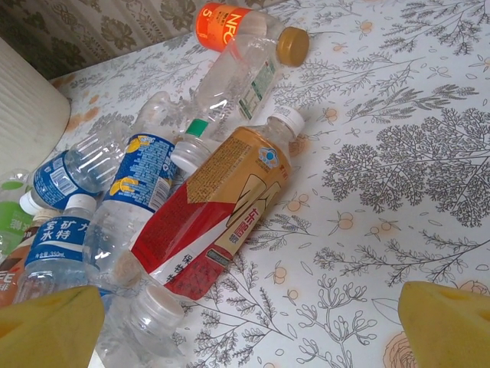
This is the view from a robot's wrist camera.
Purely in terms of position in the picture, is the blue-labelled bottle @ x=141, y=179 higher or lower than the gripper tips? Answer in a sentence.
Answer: In the picture, the blue-labelled bottle @ x=141, y=179 appears higher than the gripper tips.
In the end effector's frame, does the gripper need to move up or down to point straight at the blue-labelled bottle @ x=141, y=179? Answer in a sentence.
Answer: You'd move down.
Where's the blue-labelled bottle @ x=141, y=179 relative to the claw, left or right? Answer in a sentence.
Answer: Pretty sure it's left.
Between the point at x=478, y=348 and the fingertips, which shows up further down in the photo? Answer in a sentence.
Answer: In the photo, the point at x=478, y=348 appears further down.
